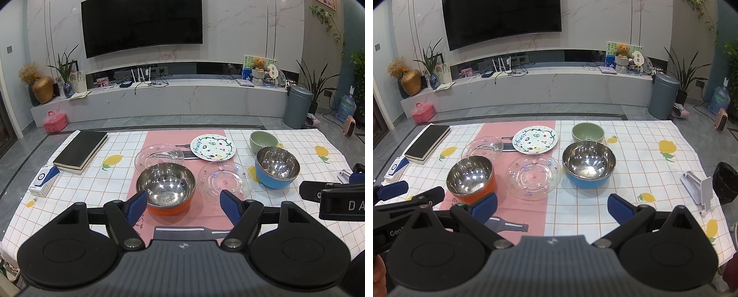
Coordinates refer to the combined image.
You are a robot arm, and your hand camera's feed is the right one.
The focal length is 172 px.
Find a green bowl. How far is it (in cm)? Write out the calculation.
Location: (588, 132)
Edge pixels: (571, 131), (604, 132)
Size in the image = sqrt((604 - 571)^2 + (132 - 131)^2) = 33 px
Actual size: about 10.4 cm
Depth = focal length * actual size / size in the image = 172 * 10.4 / 33 = 54.2 cm
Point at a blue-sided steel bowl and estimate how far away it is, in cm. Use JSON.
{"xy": [588, 167], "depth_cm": 43.1}
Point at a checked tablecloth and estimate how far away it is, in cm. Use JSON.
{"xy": [635, 146], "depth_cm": 52.9}
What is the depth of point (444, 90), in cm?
157.6
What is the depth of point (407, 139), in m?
1.454
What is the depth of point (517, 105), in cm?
168.1
